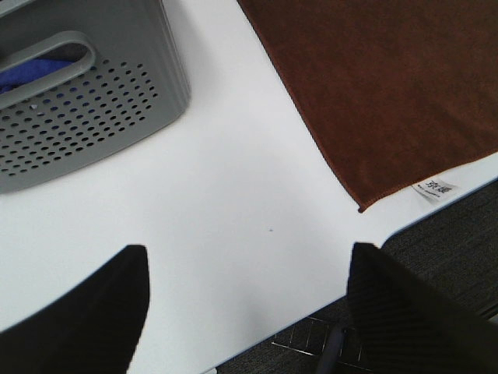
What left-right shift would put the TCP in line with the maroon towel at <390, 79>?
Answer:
Right 151 mm.
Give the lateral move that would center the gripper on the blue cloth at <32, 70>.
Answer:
Left 147 mm.
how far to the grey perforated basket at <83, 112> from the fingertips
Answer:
245 mm.
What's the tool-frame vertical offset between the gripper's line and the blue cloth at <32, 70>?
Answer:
Up 41 mm.
